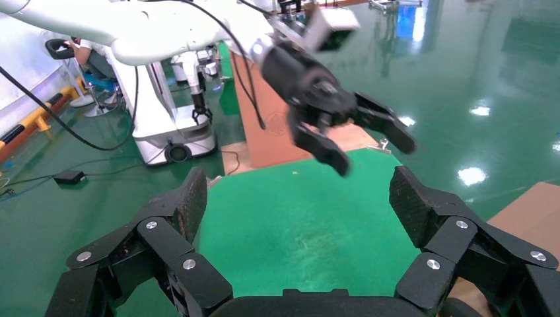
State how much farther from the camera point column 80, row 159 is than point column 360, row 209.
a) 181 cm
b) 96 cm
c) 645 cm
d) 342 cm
a

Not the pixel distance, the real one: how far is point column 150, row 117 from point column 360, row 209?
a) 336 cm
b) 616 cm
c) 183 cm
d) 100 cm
c

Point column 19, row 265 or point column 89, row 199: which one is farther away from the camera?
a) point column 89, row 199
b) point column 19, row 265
a

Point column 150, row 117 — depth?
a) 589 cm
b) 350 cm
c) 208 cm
c

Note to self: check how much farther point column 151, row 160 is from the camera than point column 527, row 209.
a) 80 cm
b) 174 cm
b

